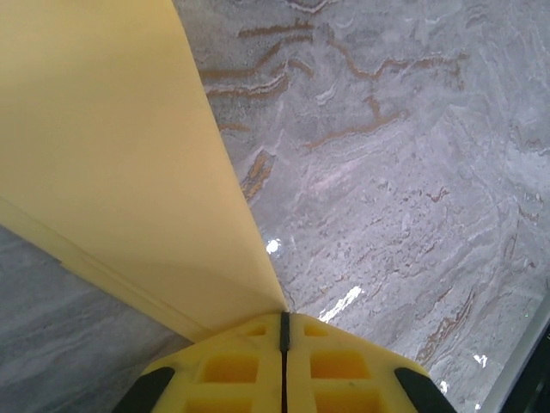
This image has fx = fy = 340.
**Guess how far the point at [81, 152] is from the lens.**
roughly 5.9 cm

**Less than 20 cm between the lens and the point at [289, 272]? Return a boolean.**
true

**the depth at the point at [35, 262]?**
roughly 6.0 cm

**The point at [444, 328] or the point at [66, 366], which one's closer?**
the point at [66, 366]

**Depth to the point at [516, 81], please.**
roughly 16.3 cm

